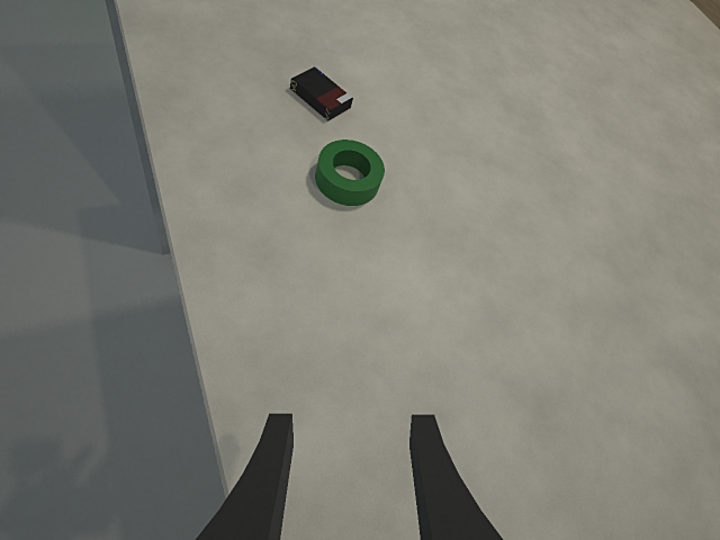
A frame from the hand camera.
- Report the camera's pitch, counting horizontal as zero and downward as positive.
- ~57°
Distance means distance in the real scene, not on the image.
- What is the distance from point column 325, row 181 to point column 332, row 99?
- ~3.9 inches
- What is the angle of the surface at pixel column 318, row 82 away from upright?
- ~90°
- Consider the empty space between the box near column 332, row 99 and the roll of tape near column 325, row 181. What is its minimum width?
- ~1.6 inches
